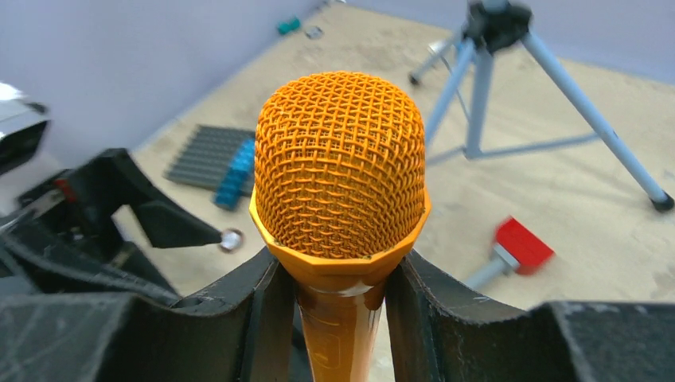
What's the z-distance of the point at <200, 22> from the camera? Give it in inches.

around 28.2 in

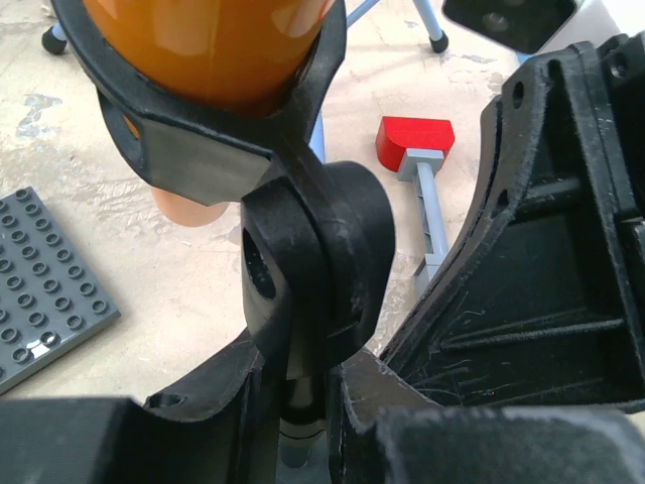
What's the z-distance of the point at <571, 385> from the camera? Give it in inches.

around 4.1 in

